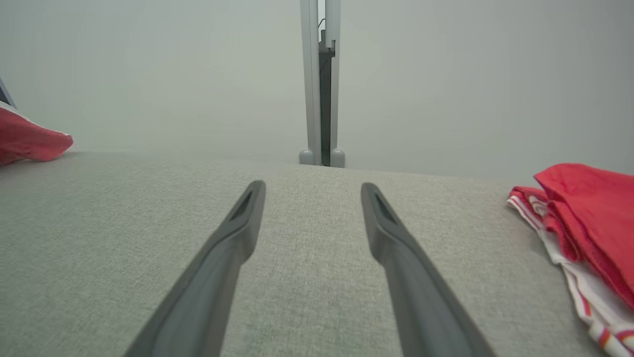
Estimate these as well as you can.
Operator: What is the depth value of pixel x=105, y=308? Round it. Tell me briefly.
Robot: About 5 in.
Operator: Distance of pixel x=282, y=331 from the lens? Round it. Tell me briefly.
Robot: The camera is 5 in from pixel x=282, y=331.
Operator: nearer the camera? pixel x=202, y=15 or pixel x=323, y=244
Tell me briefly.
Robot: Pretty sure it's pixel x=323, y=244.
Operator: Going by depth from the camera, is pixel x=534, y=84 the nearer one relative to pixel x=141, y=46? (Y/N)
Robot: Y.
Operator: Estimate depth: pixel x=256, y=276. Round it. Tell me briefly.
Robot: 6 in or so.
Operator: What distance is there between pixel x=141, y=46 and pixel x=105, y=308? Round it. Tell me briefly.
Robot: Looks like 27 in.
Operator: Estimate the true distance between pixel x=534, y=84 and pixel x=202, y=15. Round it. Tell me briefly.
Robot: roughly 29 in
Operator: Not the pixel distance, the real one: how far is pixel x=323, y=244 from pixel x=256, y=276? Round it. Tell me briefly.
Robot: Best guess: 2 in.
